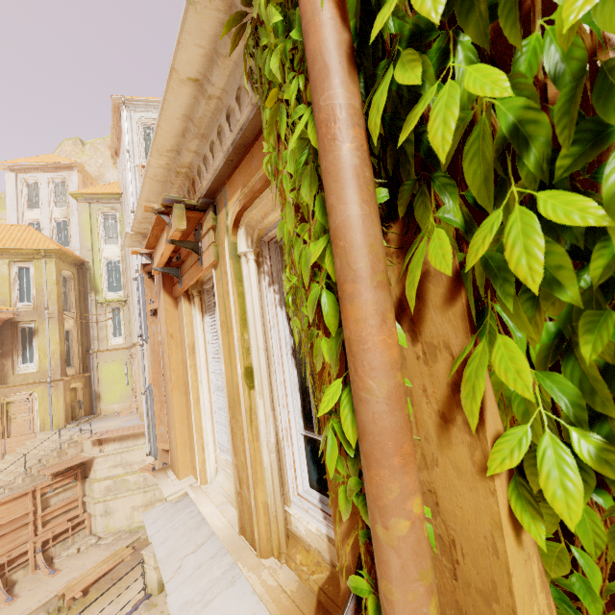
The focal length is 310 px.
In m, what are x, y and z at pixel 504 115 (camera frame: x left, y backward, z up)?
(-0.48, -0.74, 0.46)

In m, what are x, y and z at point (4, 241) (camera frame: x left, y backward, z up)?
(18.87, -19.14, 4.10)

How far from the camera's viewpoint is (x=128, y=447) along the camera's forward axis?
1639cm

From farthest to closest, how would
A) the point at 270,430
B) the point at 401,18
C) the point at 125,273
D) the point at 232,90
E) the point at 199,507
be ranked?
the point at 125,273, the point at 199,507, the point at 270,430, the point at 232,90, the point at 401,18

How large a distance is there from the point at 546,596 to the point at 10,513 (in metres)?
20.3

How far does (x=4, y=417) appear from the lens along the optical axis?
18.0m

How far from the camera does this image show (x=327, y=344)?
1129mm

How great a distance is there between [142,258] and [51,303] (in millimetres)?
6573

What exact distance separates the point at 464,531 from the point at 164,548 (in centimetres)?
455

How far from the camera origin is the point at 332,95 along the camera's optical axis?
93 centimetres

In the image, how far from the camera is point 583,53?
0.62 meters

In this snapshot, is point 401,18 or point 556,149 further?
point 401,18

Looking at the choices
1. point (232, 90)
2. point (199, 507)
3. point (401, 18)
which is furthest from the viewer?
point (199, 507)

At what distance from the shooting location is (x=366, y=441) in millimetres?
866

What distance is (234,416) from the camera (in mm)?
3445

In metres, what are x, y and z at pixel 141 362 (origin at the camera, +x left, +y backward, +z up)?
(10.10, -18.73, -3.37)

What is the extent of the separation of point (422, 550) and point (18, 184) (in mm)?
39980

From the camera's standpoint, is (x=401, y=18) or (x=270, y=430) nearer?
(x=401, y=18)

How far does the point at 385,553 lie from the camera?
83 cm

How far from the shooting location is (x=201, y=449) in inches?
193

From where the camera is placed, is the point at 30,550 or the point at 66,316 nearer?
the point at 30,550

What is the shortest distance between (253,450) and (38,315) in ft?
76.3

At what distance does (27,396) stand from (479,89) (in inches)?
1002
